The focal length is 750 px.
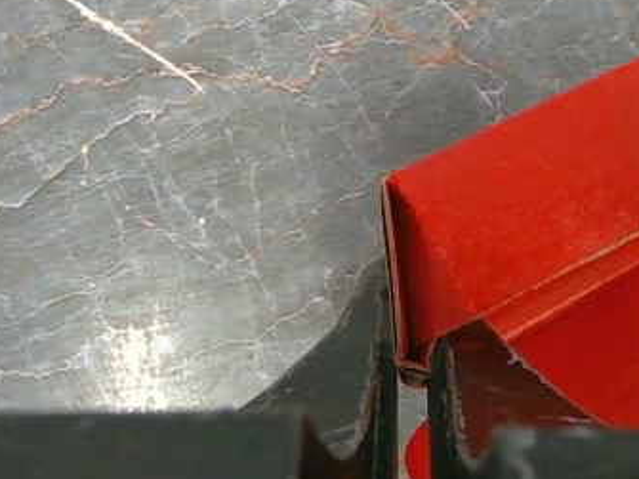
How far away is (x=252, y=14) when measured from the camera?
24.1cm

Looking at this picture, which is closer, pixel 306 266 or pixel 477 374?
pixel 477 374

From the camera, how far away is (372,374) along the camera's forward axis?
3.62 inches

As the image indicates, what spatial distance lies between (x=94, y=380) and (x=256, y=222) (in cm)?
6.5

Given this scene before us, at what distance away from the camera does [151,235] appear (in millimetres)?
235

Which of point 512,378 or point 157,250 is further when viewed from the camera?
point 157,250

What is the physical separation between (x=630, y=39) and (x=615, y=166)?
173 mm

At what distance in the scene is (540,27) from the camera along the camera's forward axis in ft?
0.796

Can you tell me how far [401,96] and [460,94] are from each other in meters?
0.020

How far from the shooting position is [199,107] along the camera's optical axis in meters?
0.239

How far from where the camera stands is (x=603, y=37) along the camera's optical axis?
24.3 centimetres

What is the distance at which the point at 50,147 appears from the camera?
0.777 feet

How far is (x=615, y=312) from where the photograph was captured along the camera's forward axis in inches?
6.64

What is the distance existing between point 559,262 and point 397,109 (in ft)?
0.505

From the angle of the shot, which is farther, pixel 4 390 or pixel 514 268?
pixel 4 390

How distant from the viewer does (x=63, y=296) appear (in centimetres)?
23.3

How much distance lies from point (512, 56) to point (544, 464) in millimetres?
225

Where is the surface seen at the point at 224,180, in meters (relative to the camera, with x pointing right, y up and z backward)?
(-0.029, 0.019, -0.237)

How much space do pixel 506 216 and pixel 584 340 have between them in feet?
0.281

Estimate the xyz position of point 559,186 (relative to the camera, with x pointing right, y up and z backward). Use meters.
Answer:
(0.032, 0.007, -0.096)

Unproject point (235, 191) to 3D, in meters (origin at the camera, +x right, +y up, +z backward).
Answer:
(-0.025, 0.015, -0.237)
